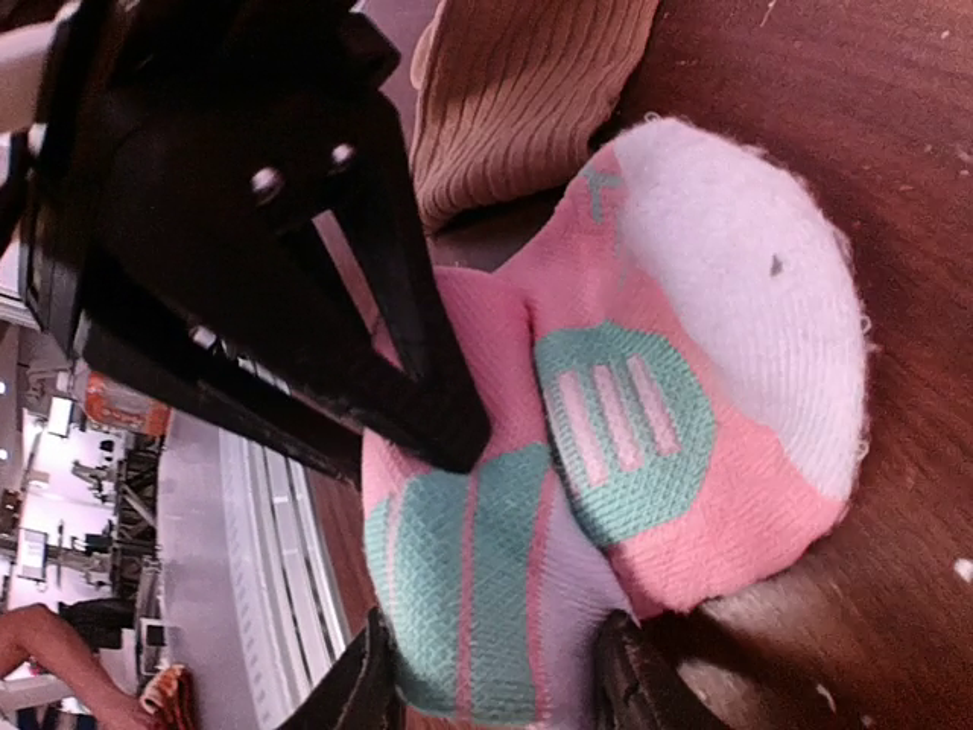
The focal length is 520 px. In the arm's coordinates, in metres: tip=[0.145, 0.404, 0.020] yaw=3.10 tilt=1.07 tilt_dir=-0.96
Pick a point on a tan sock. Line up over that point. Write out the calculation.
Tan sock: pixel (519, 79)
Where the gripper would land: (553, 628)
Error right in the picture ≈ 0.011 m (measured in the arm's xy plane; from this camera angle, the point appears left of the landing spot)
Error up in the picture ≈ 0.143 m
Picture right, in the arm's axes = (cos(yaw), sin(yaw)) = (cos(3.10), sin(3.10)) = (-0.999, 0.042)
Picture up, in the arm's axes = (-sin(yaw), cos(yaw)) = (-0.042, -0.999)
Move = error right × picture right + error up × picture up = 0.011 × (-0.999, 0.042) + 0.143 × (-0.042, -0.999) = (-0.017, -0.142) m
Goal = tip + move = (0.145, 0.404) + (-0.017, -0.142) = (0.128, 0.262) m
Distance to move = √((-0.017)² + (-0.142)²) = 0.143 m
Lined up already (within 0.02 m)? 0.143 ≥ 0.02, so no
